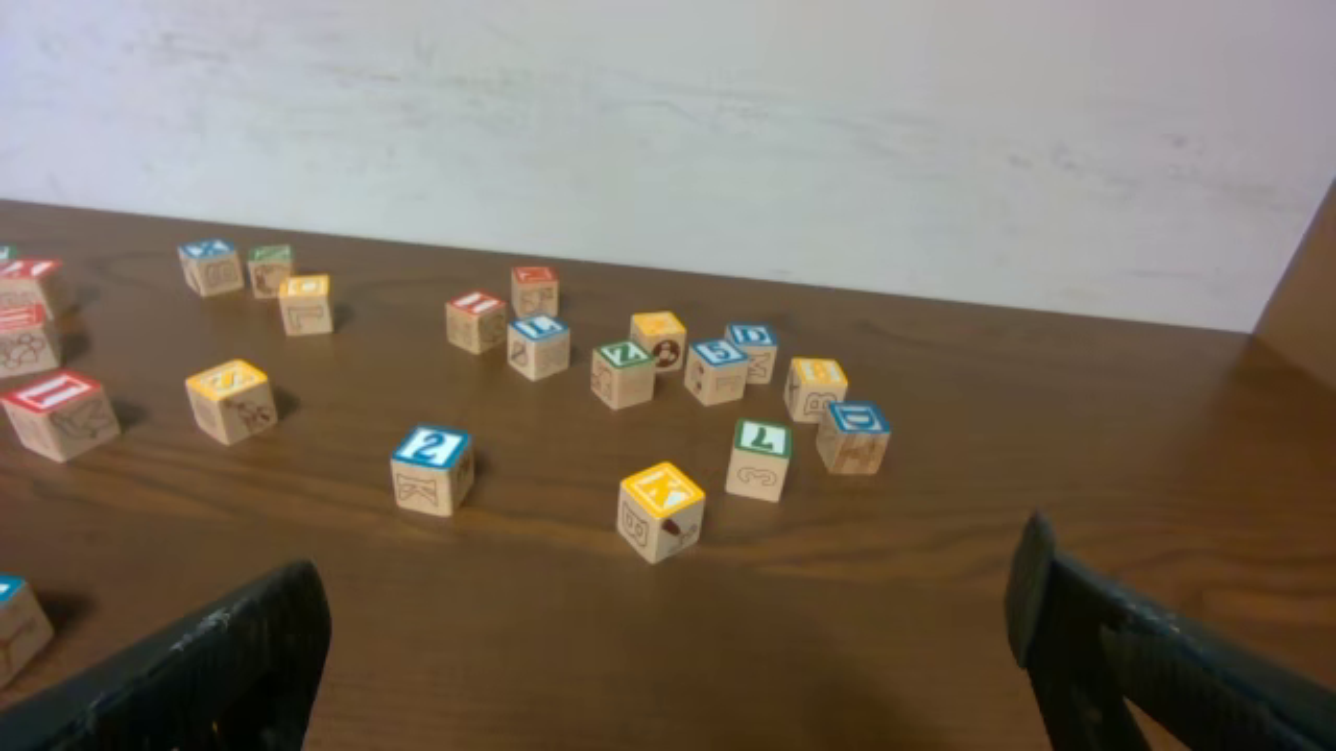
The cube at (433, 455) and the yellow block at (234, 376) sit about 13.2 cm from each other.
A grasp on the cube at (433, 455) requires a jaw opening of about 4.0 cm.
